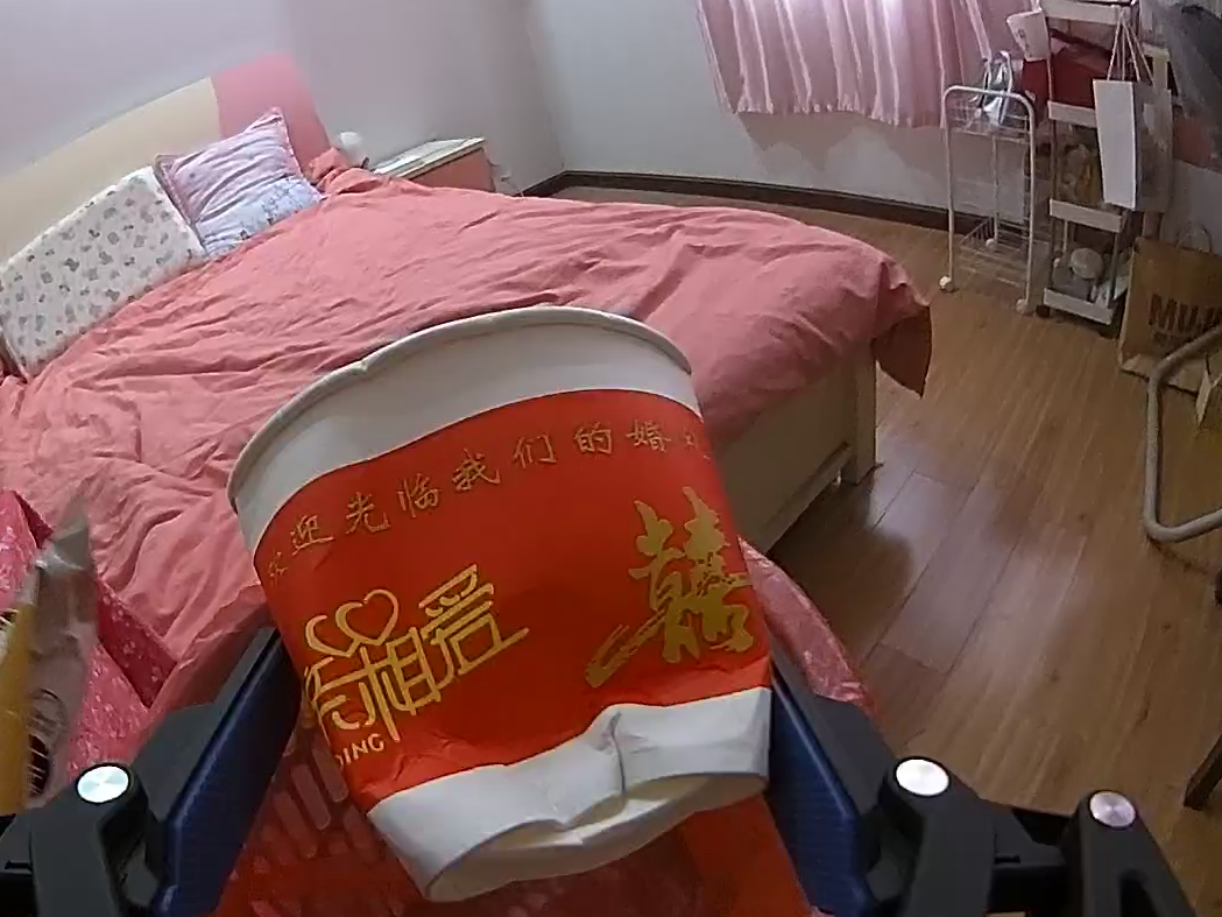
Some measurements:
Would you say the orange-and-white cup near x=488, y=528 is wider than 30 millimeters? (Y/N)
Y.

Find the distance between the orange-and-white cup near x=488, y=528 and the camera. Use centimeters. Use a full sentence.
The orange-and-white cup near x=488, y=528 sits 9.6 centimeters from the camera.

